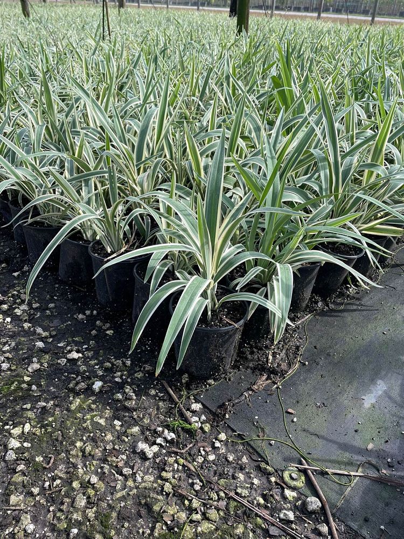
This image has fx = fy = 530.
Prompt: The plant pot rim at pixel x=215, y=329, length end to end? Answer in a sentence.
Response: I make the plant pot rim at pixel x=215, y=329 about 156 millimeters.

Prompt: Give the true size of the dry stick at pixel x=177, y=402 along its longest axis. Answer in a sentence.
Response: It's 111 millimeters long.

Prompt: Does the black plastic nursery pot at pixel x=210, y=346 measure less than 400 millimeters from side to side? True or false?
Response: True.

